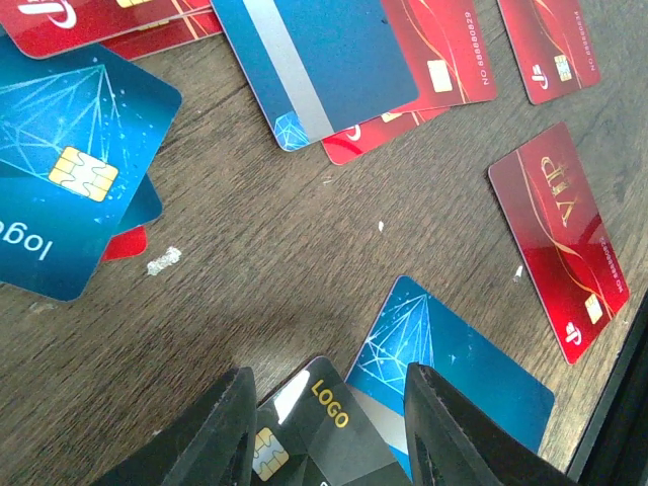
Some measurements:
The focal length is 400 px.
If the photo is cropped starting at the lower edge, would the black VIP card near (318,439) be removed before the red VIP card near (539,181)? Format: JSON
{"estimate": "yes"}
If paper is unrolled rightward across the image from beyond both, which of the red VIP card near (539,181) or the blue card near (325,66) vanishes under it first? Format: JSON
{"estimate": "the blue card"}
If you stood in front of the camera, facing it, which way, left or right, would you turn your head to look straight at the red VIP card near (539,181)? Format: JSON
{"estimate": "left"}
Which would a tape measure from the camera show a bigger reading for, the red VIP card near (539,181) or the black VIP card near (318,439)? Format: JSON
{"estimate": "the red VIP card"}
